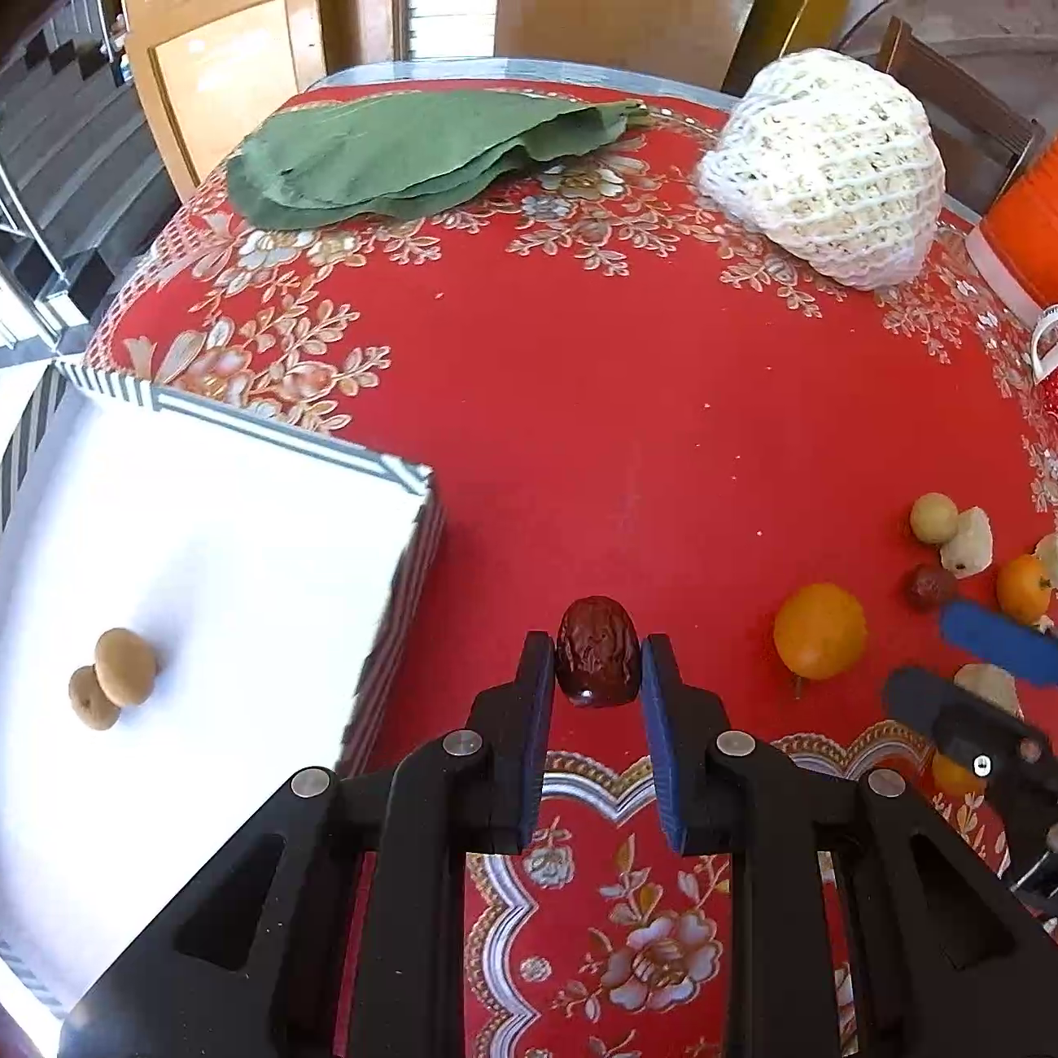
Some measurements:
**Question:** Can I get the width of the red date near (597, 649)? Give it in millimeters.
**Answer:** 20 millimeters.

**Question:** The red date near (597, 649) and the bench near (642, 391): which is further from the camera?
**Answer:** The bench.

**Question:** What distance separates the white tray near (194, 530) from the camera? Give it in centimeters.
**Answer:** 15 centimeters.

